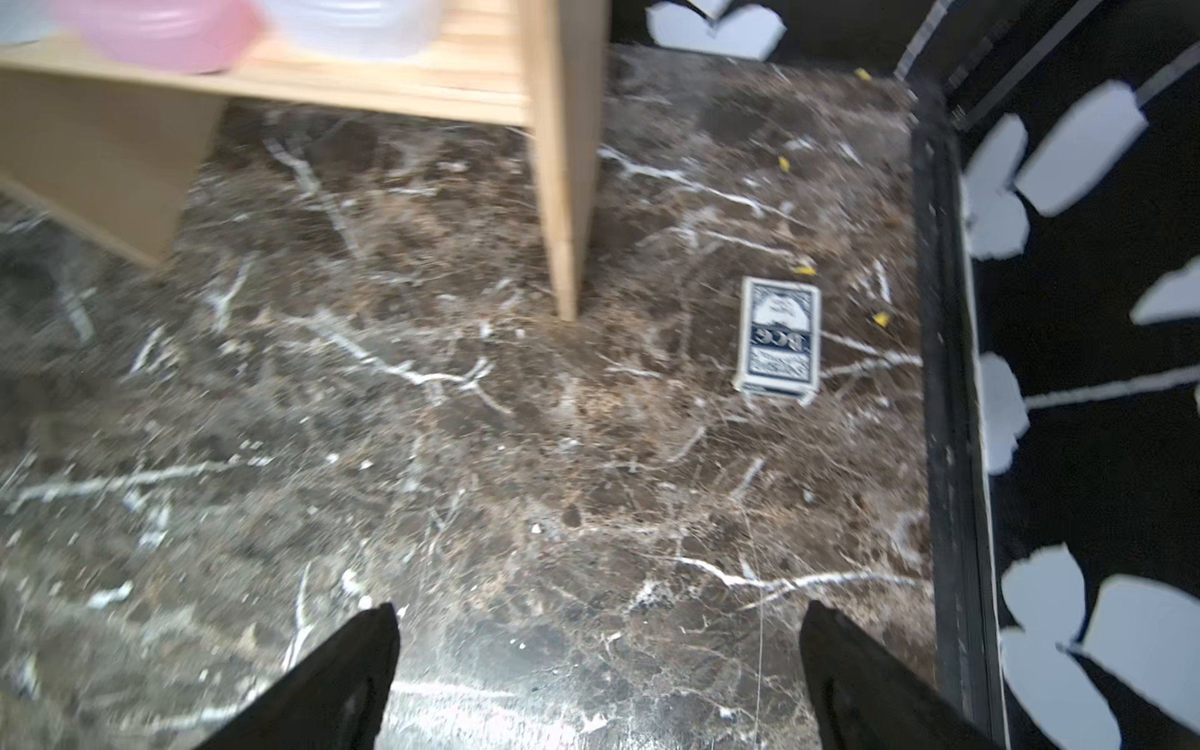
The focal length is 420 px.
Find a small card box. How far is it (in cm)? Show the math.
Location: (777, 339)
Opposite edges: (775, 394), (785, 281)
Size in pixels = √((785 - 775)² + (394 - 281)²) = 113 px
Real size ≈ 9.6 cm
Depth = focal length · real size / size in pixels = 420 · 9.6 / 113 = 35.7 cm
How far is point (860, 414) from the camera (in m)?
0.365
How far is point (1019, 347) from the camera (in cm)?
38.9
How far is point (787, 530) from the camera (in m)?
0.341
